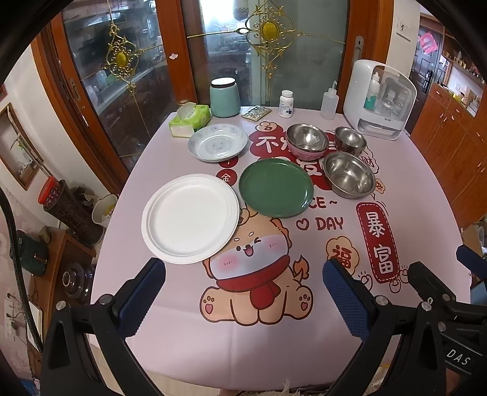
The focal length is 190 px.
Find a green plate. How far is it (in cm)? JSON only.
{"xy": [275, 187], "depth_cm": 44.2}
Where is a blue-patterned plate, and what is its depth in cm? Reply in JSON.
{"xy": [218, 142], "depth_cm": 55.3}
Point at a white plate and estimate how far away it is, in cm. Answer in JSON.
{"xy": [190, 218], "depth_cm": 41.2}
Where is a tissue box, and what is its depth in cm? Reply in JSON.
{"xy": [190, 119], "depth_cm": 55.6}
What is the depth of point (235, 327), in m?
0.284
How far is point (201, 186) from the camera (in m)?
0.457
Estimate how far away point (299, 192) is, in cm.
42.9
